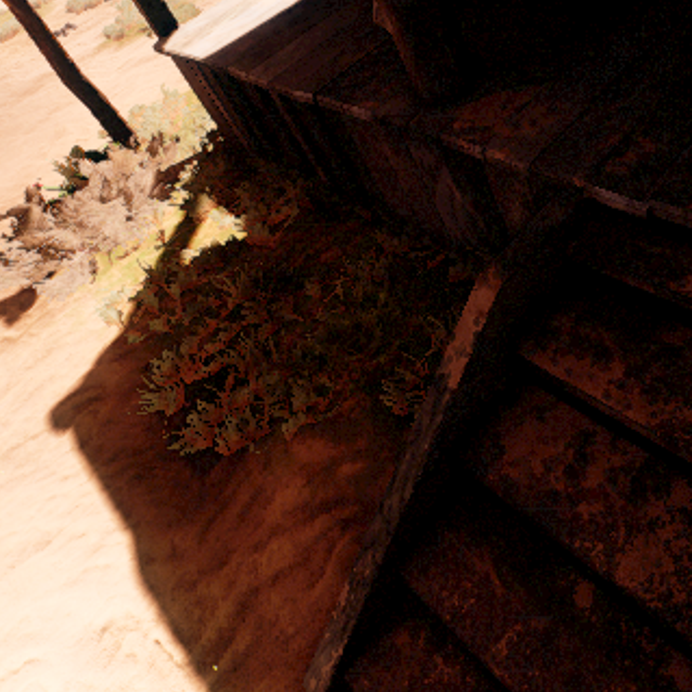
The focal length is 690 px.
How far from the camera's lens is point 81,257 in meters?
5.21

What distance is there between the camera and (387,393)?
3.16 metres

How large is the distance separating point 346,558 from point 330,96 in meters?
2.10

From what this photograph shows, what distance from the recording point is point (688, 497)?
6.53 ft

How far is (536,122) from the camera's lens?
8.33ft

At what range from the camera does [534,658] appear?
2126 mm

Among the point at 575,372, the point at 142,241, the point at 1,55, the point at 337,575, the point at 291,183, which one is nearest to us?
the point at 575,372

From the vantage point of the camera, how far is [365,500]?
312cm

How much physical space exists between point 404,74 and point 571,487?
2077 millimetres

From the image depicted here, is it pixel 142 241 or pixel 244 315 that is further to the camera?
pixel 142 241

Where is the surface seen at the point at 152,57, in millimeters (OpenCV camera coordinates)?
(-2211, -3390, 8131)

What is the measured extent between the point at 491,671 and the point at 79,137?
21.7 feet

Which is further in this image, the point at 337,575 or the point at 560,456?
the point at 337,575

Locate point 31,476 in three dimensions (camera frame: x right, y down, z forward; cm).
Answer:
(-159, 62, 422)

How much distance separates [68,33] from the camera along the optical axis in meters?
10.1

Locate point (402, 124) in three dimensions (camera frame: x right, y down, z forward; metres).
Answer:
(0.25, -0.98, 2.95)

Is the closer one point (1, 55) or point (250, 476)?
point (250, 476)

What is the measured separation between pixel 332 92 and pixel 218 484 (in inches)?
76.9

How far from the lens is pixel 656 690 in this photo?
1927 millimetres

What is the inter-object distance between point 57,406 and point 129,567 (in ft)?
4.52

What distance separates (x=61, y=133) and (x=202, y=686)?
625 cm

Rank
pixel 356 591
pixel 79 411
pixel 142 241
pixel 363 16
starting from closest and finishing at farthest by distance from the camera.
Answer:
1. pixel 356 591
2. pixel 363 16
3. pixel 79 411
4. pixel 142 241

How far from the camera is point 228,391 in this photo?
12.9ft
